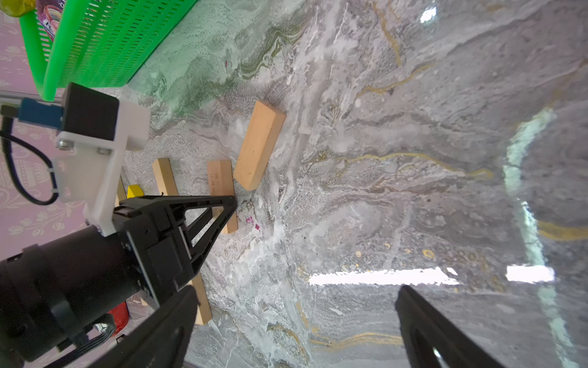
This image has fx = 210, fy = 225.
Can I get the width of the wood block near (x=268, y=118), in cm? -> Roughly 2.8 cm
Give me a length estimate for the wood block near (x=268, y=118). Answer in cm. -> Roughly 7.5 cm
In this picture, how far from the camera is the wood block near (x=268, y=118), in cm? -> Roughly 17.1 cm
